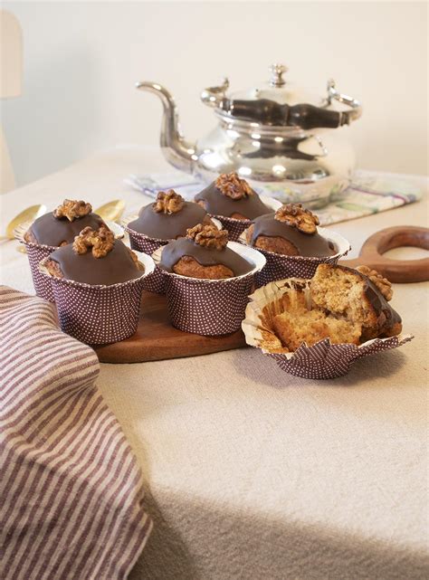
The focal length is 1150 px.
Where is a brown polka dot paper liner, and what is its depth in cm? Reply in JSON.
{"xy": [305, 356], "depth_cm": 68.5}
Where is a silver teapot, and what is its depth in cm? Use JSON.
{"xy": [268, 137], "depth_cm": 103.4}
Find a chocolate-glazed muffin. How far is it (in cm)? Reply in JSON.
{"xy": [94, 259], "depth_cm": 71.8}
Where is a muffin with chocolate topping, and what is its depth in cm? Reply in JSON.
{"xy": [97, 286], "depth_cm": 70.7}
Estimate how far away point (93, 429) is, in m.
0.639
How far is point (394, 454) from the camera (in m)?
0.633
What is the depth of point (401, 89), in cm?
137.5
